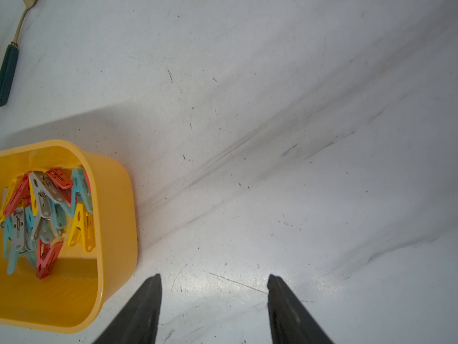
Query: How far must the fingertips go to be at the yellow box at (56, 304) in meters? Roughly is fine. Format: JSON
Result: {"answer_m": 0.23}
